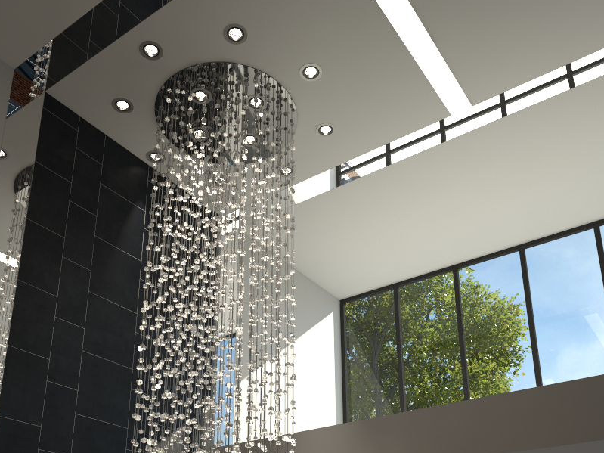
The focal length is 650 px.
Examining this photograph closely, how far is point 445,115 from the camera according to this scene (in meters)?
6.47

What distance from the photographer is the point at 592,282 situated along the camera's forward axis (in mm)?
7603

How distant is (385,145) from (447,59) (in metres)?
1.11

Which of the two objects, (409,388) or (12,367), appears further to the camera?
(409,388)

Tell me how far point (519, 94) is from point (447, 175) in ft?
3.88

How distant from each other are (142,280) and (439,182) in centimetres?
329

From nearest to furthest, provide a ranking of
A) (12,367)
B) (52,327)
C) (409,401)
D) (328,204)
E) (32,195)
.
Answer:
(12,367)
(52,327)
(32,195)
(328,204)
(409,401)

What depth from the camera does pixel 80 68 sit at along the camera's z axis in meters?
5.97

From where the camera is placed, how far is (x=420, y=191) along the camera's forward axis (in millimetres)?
7427

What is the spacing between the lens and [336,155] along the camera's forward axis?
6.92 m

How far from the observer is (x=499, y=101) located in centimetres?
633

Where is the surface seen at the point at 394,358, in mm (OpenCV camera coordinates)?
(1252, 1737, 8613)

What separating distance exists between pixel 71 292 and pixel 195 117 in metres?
2.00

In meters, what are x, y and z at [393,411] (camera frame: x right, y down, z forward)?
(1.20, 2.36, 8.25)

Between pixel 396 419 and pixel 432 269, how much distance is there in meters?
3.53

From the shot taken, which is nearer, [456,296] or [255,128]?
[255,128]

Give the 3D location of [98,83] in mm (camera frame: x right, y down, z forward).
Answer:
(-1756, -1185, 6108)

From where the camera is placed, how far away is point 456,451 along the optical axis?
5160mm

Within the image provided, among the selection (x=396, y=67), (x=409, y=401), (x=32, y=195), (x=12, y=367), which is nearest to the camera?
(x=12, y=367)

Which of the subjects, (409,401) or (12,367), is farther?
(409,401)

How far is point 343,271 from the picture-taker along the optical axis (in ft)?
29.1

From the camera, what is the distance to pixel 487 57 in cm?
591

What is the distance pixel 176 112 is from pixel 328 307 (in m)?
4.21
